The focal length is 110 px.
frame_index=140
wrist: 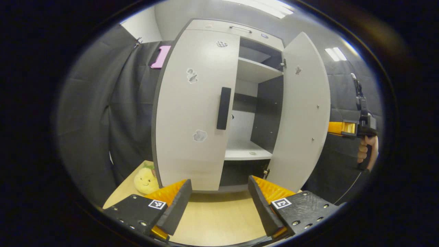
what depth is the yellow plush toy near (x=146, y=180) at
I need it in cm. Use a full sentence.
The camera is separated from the yellow plush toy near (x=146, y=180) by 39 cm.
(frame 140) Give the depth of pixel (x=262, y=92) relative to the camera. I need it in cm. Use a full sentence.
The distance between the camera and pixel (x=262, y=92) comes out to 60 cm.
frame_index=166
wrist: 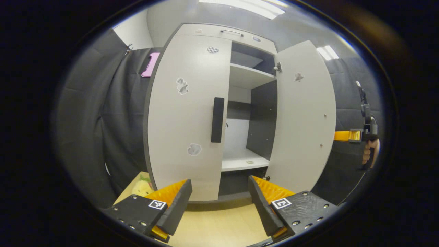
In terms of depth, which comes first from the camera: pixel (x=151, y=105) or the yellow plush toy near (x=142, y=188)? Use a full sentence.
Comparing pixel (x=151, y=105) with the yellow plush toy near (x=142, y=188), the nearer to the camera is pixel (x=151, y=105).
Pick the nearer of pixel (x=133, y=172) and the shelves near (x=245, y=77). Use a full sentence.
From the camera's viewpoint, the closer of pixel (x=133, y=172) and the shelves near (x=245, y=77) is the shelves near (x=245, y=77).
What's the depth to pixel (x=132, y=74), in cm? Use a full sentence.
Pixel (x=132, y=74) sits 68 cm from the camera.
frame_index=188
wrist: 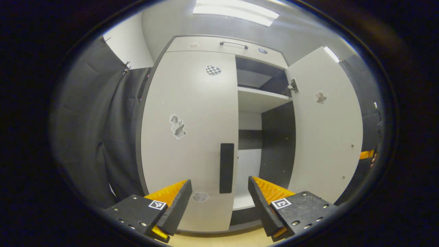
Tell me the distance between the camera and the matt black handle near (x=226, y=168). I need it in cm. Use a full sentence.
Along the camera's viewing axis, the matt black handle near (x=226, y=168) is 23 cm out.
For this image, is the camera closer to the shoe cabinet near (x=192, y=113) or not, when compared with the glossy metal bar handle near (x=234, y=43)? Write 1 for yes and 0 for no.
1
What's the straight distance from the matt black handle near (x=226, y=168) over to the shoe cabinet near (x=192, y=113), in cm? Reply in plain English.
Straight-line distance, the matt black handle near (x=226, y=168) to the shoe cabinet near (x=192, y=113): 17 cm.
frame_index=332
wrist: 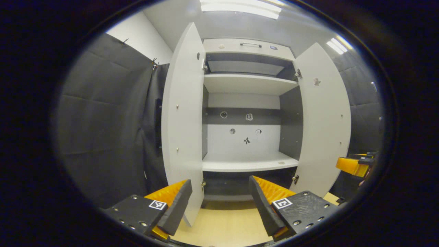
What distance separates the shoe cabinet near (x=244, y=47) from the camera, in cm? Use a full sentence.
The distance from the camera to the shoe cabinet near (x=244, y=47) is 47 cm.
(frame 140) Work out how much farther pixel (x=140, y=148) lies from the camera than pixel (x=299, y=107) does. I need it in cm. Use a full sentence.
The range offset of pixel (x=140, y=148) beyond pixel (x=299, y=107) is 48 cm.
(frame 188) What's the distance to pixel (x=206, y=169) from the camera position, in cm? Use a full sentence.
Measured from the camera, pixel (x=206, y=169) is 25 cm away.
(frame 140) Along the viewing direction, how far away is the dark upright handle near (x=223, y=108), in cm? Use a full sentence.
The dark upright handle near (x=223, y=108) sits 34 cm from the camera.
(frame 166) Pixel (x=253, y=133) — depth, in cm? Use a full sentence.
Looking through the camera, pixel (x=253, y=133) is about 65 cm away.
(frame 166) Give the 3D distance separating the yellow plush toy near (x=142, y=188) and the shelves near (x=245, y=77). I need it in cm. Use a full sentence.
The Euclidean distance from the yellow plush toy near (x=142, y=188) to the shelves near (x=245, y=77) measures 81 cm.
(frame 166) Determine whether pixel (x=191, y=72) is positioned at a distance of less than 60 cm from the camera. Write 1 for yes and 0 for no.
1
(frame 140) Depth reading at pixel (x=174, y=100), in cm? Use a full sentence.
The camera is separated from pixel (x=174, y=100) by 34 cm.
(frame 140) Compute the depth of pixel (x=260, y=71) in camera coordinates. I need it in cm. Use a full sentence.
Seen from the camera, pixel (x=260, y=71) lies at a depth of 46 cm.
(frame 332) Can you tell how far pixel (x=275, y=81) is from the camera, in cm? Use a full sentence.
The range from the camera to pixel (x=275, y=81) is 48 cm.
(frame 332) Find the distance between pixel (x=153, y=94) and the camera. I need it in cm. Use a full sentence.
The camera depth at pixel (x=153, y=94) is 79 cm.
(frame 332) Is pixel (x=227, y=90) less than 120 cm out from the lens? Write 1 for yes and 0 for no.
1
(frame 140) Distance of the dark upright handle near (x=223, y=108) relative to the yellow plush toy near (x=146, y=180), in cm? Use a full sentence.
The distance separating the yellow plush toy near (x=146, y=180) and the dark upright handle near (x=223, y=108) is roughly 53 cm.
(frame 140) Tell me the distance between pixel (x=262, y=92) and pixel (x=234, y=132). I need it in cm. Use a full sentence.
A string stretched from pixel (x=262, y=92) to pixel (x=234, y=132) would measure 34 cm.
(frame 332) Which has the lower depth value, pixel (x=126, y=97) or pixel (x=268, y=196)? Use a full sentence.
Between pixel (x=268, y=196) and pixel (x=126, y=97), the nearer to the camera turns out to be pixel (x=268, y=196).
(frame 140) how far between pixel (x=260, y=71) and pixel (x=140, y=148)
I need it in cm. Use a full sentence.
As the crow flies, pixel (x=260, y=71) to pixel (x=140, y=148) is 115 cm.
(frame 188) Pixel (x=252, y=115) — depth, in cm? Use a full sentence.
From where the picture was taken, pixel (x=252, y=115) is about 59 cm away.
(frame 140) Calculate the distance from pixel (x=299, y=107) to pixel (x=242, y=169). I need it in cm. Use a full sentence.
The straight-line distance between pixel (x=299, y=107) and pixel (x=242, y=169) is 53 cm.
